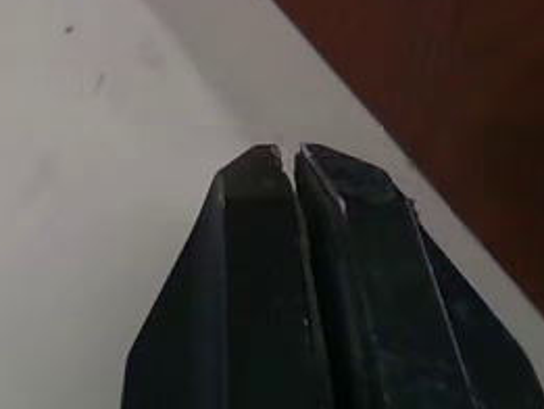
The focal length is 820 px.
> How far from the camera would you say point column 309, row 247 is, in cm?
7.6 cm
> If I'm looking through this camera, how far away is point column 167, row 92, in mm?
129 mm
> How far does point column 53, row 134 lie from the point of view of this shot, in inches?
4.8 in
